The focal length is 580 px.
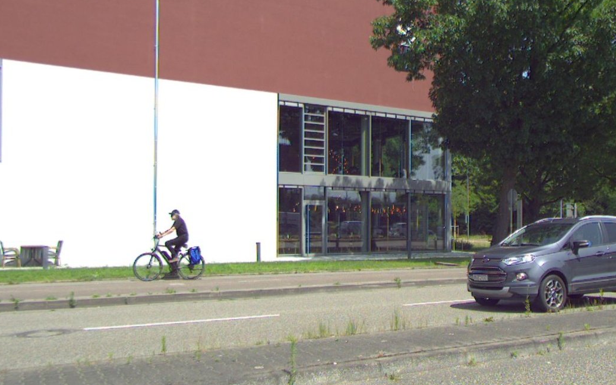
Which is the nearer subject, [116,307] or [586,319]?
[586,319]

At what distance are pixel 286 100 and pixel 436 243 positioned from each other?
36.7 feet

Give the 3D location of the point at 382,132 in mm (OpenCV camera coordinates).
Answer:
(4341, -3334, 33792)

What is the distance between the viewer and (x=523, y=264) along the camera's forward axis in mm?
10408

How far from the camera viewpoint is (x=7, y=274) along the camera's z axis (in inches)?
580

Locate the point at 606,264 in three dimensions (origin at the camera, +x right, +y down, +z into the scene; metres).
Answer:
(5.48, 1.27, 10.28)

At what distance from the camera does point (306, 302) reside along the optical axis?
11.3m

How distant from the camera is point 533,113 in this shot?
21.8 m

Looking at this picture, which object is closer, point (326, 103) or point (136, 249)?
point (136, 249)

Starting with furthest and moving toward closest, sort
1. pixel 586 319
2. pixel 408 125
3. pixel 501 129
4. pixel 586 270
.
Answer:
pixel 408 125 → pixel 501 129 → pixel 586 270 → pixel 586 319

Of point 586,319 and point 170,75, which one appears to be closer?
point 586,319

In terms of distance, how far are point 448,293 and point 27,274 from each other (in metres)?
10.2

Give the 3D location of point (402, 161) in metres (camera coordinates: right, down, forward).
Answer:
(5.79, -1.84, 35.41)

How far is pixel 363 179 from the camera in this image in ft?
94.5

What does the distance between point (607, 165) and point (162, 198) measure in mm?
32570

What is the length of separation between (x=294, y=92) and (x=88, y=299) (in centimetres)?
1664

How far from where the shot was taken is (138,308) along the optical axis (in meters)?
11.0

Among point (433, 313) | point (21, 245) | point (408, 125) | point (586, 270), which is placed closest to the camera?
point (433, 313)

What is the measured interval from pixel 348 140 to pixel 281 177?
7.94 metres

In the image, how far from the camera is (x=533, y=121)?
71.0 ft

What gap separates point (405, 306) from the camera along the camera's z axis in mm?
10150

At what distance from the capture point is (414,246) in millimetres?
30017

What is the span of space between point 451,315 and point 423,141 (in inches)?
1296
